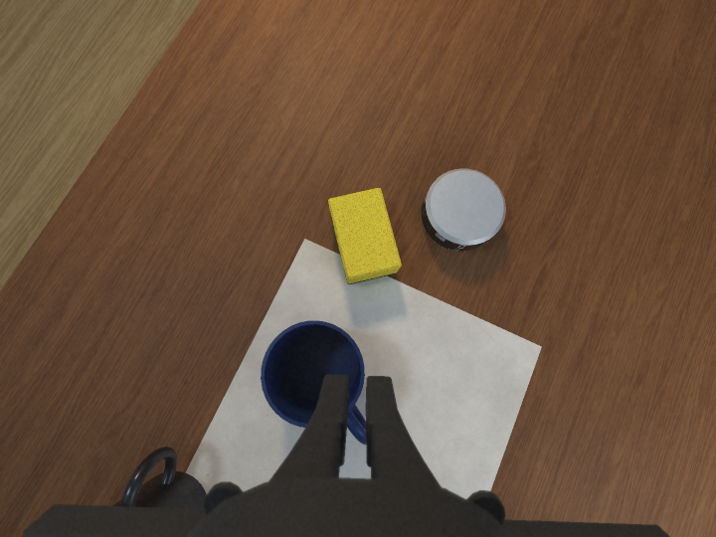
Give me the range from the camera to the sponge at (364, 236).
37 cm
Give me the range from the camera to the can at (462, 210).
38 cm
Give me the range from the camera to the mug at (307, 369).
38 cm
